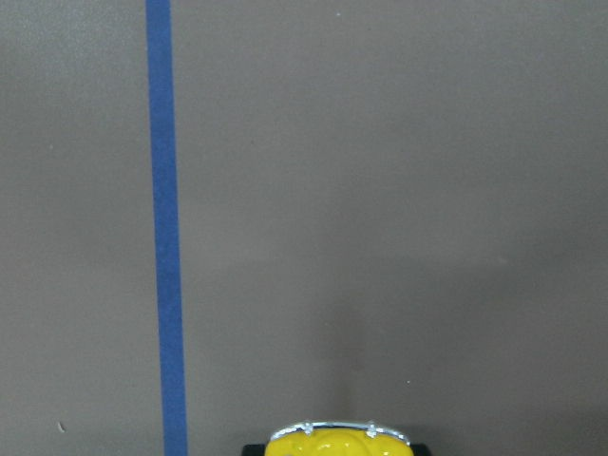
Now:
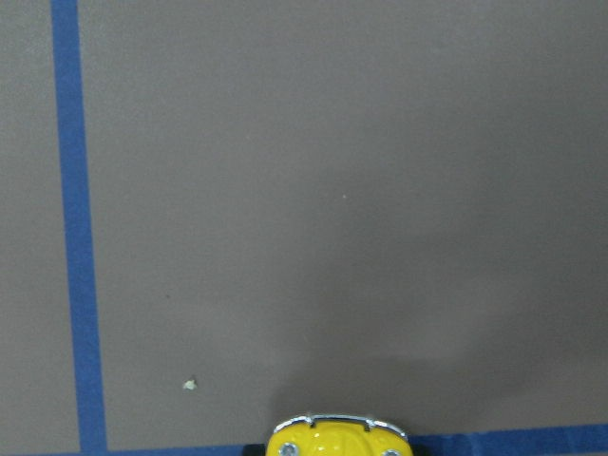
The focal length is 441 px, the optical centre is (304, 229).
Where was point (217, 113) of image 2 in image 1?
[298, 295]
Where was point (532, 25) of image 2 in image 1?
[588, 233]
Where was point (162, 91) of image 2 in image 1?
[250, 273]
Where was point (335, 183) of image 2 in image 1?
[401, 364]
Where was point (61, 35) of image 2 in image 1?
[158, 215]
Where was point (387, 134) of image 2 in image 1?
[450, 323]
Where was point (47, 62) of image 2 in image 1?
[145, 239]
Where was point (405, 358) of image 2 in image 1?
out of view
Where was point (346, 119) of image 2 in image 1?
[414, 308]
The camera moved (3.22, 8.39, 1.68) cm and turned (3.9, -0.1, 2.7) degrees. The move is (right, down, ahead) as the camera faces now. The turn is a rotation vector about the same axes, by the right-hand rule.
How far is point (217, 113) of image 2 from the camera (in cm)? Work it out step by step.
Match in image 1: (298, 295)
Lens distortion: small
With the camera's turn undone = (298, 295) rotated by (-3.9, 0.1, -2.7) degrees = (303, 326)
Shift in y = 326 − 113 = 213 px
Pixels from centre = 326 − 229 = 97 px
Depth = (focal length × move down − pixels from centre × move ahead) / shift = (441 × 8.39 − 97 × 1.68) / 213 = (3699.99 − 162.96) / 213 = 3537.03 / 213 = 16.6 cm
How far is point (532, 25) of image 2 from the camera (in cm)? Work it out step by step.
Match in image 1: (588, 233)
Lens distortion: small
With the camera's turn undone = (588, 233) rotated by (-3.9, 0.1, -2.7) degrees = (590, 250)
Shift in y = 250 − 25 = 225 px
Pixels from centre = 250 − 229 = 21 px
Depth = (focal length × move down − pixels from centre × move ahead) / shift = (441 × 8.39 − 21 × 1.68) / 225 = (3699.99 − 35.28) / 225 = 3664.71 / 225 = 16.3 cm
